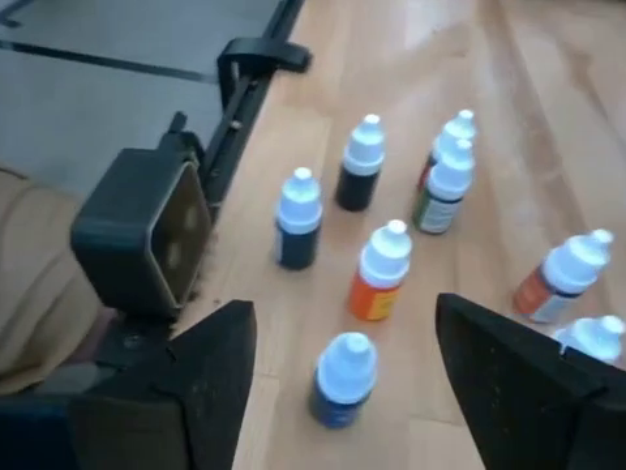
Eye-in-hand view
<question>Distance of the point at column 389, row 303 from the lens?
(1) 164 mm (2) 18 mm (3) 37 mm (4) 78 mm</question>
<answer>1</answer>
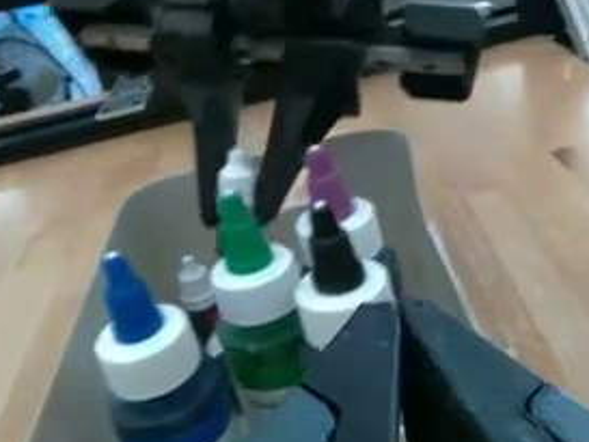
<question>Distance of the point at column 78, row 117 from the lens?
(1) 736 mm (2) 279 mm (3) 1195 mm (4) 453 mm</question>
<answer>1</answer>
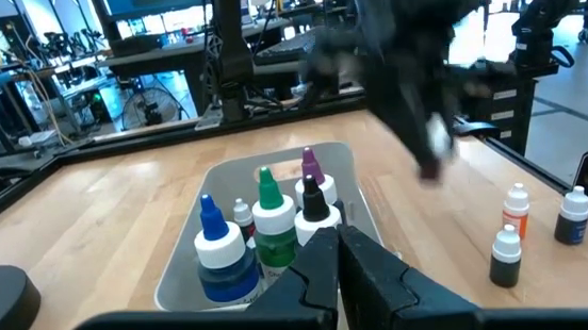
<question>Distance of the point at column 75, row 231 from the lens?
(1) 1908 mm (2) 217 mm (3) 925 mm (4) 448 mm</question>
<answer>4</answer>
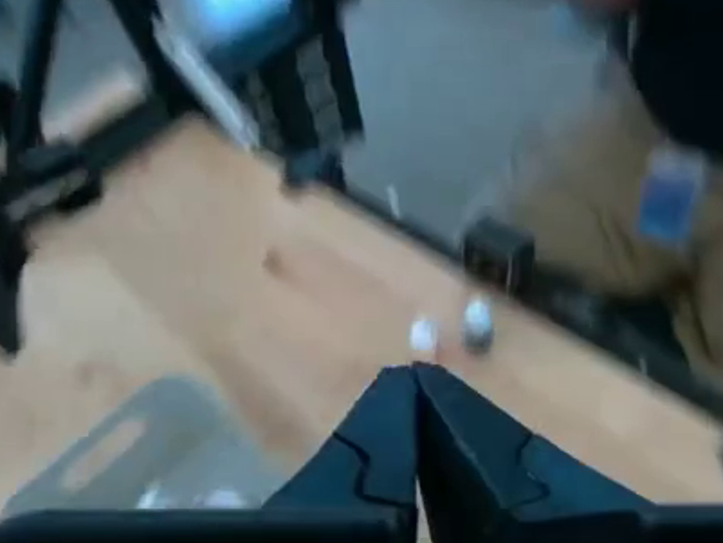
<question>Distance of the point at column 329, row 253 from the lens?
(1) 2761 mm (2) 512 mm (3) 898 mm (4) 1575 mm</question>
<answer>2</answer>
